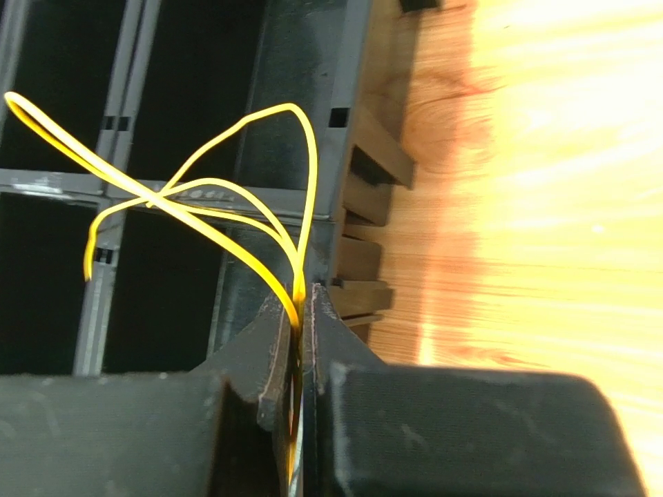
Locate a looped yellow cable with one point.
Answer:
(161, 202)

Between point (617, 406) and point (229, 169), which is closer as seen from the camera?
point (617, 406)

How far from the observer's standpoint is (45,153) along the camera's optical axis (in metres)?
0.264

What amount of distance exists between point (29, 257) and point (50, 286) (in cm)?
2.4

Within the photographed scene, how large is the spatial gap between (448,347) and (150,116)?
17.5 centimetres

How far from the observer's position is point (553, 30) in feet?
0.662

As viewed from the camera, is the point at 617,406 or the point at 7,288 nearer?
the point at 617,406

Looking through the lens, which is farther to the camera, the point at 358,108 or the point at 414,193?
the point at 414,193

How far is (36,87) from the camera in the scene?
252mm

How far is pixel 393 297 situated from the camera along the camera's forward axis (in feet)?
0.732

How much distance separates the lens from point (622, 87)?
0.189 meters

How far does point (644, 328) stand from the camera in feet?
0.588

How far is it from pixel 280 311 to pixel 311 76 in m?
0.174

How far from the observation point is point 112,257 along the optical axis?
0.202 meters

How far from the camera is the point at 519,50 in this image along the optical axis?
0.206 meters

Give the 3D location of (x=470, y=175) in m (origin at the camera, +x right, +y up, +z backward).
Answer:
(0.064, 0.034, -0.212)

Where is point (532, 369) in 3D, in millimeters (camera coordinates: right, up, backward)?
(85, -51, -195)

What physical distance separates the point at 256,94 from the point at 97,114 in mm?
99
